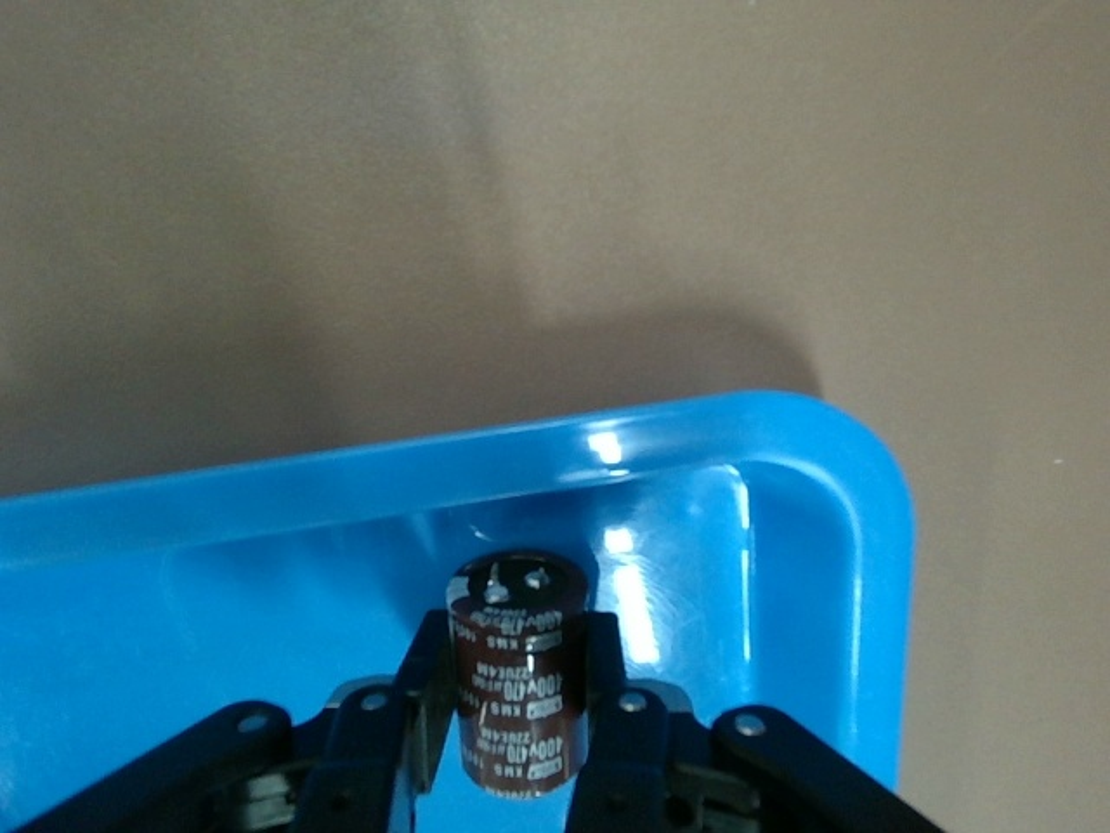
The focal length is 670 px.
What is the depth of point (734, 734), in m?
0.107
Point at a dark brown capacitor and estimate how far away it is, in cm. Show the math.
Location: (515, 669)
Opposite edges: (517, 550), (517, 795)
Size in the image = 795 - 550 = 245 px
Actual size ~ 5.1 cm
Depth = focal length * actual size / size in the image = 670 * 5.1 / 245 = 13.9 cm
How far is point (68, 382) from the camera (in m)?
0.138
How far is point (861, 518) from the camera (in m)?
0.131
